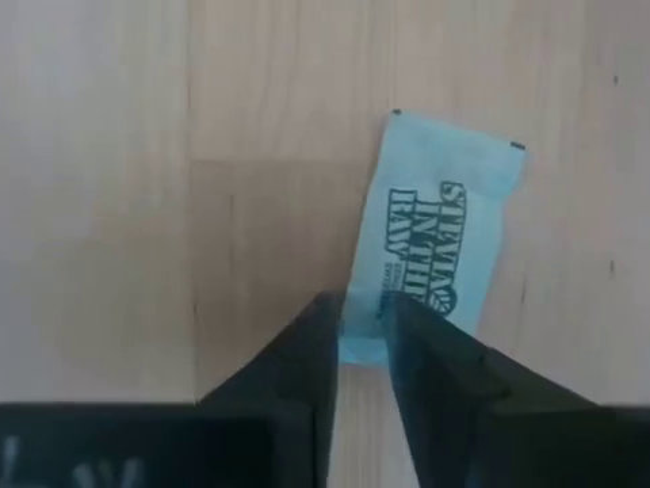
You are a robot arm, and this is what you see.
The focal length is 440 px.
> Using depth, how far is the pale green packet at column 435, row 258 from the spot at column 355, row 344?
27 mm
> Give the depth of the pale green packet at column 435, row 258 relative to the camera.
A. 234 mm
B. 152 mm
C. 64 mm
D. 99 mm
D
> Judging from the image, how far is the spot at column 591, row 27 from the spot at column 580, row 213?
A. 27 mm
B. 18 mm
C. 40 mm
C
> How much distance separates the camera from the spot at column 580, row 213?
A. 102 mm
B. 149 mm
A
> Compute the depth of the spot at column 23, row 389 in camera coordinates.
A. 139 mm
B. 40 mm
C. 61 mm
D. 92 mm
D
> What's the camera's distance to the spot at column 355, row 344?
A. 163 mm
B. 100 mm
B
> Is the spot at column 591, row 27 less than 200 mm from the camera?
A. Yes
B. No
A
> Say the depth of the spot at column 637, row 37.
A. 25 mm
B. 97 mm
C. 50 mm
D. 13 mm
B
